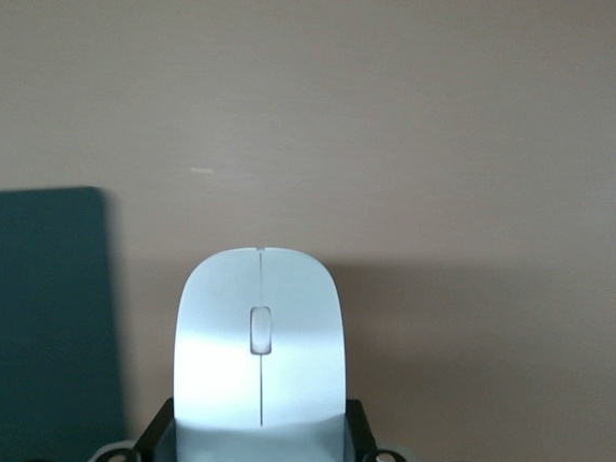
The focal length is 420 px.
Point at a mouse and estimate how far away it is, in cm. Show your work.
Position in the image: (260, 344)
Endpoints: (174, 381), (345, 381)
Size in pixels = 345 - 174 = 171 px
True size ≈ 5.7 cm
Distance = focal length × true size / size in pixels = 420 × 5.7 / 171 = 14.0 cm
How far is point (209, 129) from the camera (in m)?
0.23
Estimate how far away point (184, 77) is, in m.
0.23
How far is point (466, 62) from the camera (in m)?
0.23
